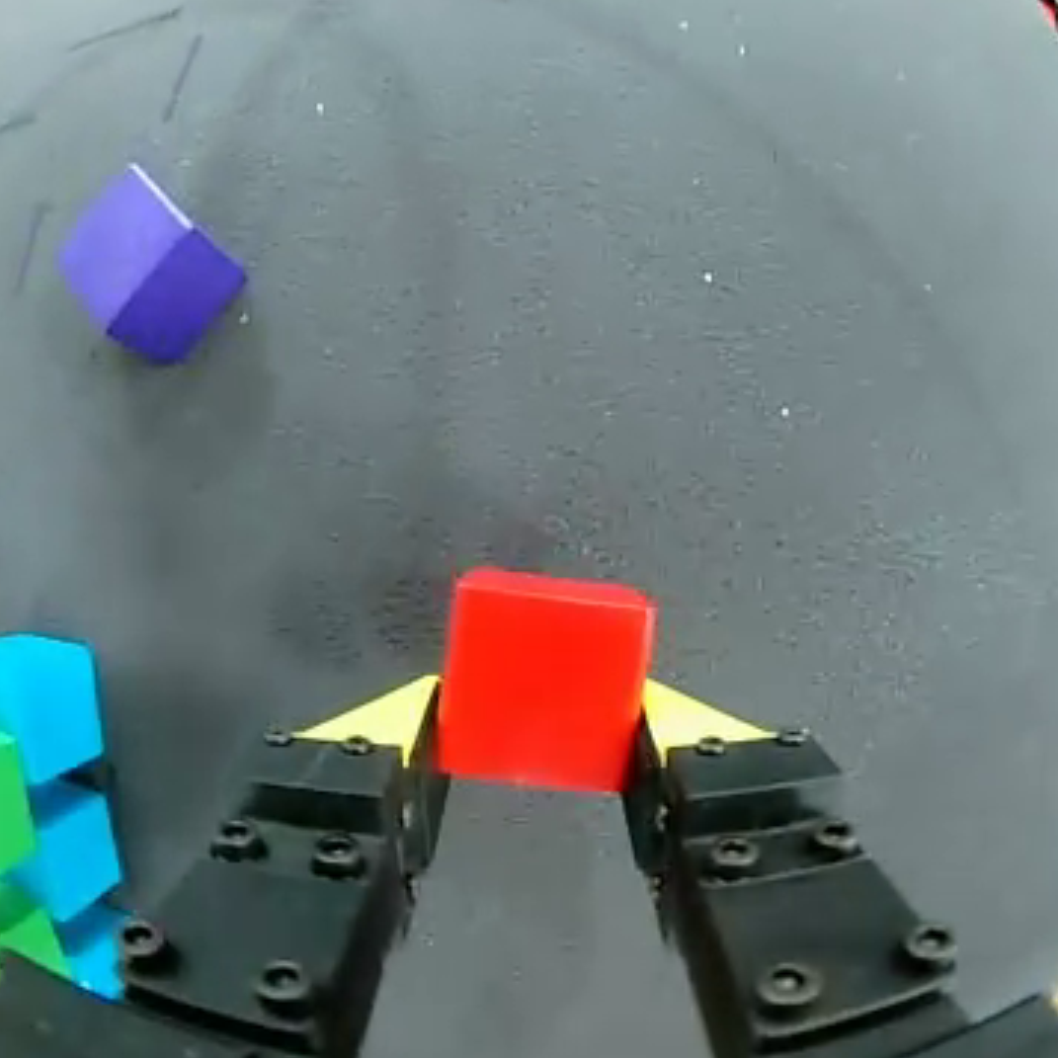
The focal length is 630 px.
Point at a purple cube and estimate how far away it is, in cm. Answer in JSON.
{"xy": [143, 271], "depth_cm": 10.8}
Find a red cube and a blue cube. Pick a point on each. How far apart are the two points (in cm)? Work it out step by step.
Red cube: pixel (546, 659), depth ~ 8.8 cm
Blue cube: pixel (25, 686), depth ~ 9.8 cm
Gap across the image ~ 11.9 cm
Depth gap = 9.8 - 8.8 = 1.0 cm
Distance = sqrt(gap across the image**2 + depth gap**2) = sqrt(11.9**2 + 1.0**2) = 11.9 cm
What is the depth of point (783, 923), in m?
0.044
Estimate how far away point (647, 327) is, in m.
0.138
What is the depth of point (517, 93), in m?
0.146
